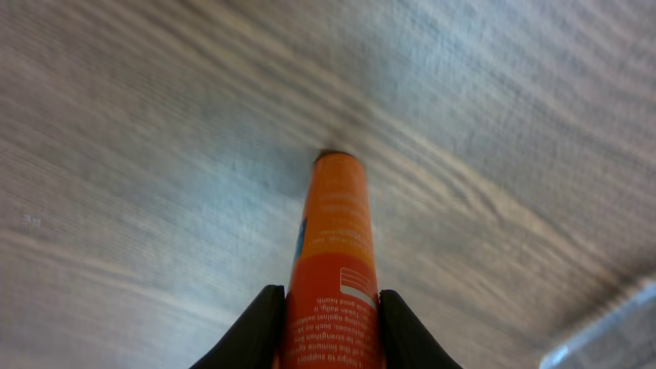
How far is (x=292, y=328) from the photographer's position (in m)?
0.08

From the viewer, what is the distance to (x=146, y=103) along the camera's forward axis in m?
0.15

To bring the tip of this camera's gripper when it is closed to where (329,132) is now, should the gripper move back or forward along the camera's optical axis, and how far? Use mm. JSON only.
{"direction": "forward", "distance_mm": 59}

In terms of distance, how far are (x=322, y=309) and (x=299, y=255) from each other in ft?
0.08

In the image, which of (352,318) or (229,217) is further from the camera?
(229,217)

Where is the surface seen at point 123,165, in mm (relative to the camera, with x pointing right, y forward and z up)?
(-102, 164, 10)

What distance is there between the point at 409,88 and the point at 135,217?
0.16 metres

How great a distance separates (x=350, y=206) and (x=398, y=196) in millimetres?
60

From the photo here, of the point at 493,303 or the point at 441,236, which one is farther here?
the point at 493,303

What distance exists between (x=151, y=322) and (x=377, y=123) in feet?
0.65

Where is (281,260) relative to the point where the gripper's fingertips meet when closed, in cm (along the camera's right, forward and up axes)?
(-2.7, 9.7, -1.0)

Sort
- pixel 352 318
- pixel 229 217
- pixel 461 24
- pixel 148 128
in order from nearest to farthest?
pixel 352 318 → pixel 461 24 → pixel 148 128 → pixel 229 217

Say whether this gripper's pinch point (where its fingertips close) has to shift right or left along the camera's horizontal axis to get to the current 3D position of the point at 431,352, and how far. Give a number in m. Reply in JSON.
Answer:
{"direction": "right", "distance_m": 0.019}

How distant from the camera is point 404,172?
16.4 cm

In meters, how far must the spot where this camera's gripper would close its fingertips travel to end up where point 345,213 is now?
0.03

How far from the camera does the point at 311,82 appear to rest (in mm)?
144

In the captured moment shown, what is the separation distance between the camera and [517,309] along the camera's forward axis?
0.21m

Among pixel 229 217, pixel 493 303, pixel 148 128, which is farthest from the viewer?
pixel 493 303

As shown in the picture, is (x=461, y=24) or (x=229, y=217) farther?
(x=229, y=217)

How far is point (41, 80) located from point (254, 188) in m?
0.10

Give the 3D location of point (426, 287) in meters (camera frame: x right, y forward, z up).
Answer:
(0.059, 0.202, -0.062)

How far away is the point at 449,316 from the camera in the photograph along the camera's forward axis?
214 millimetres

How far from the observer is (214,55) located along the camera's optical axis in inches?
5.47

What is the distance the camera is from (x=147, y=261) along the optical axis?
0.19m

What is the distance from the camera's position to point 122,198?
0.17 metres

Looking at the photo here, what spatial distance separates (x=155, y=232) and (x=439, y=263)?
162 millimetres

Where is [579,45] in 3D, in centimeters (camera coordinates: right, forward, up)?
(10.3, 13.6, 5.8)
